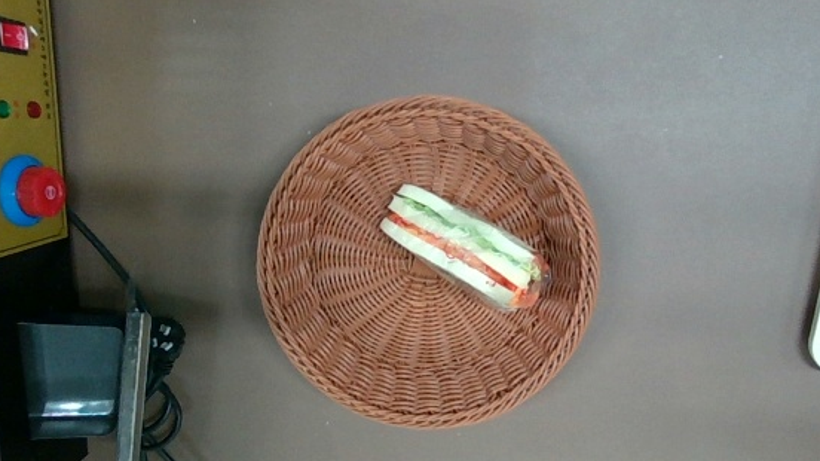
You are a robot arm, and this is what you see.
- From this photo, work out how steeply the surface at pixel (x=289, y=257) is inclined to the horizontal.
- about 59 degrees
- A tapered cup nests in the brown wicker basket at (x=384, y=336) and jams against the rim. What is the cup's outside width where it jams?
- about 10.7 inches
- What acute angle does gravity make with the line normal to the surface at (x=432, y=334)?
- about 2 degrees
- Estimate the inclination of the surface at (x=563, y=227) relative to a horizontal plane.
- about 63 degrees
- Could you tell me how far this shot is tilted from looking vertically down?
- about 11 degrees
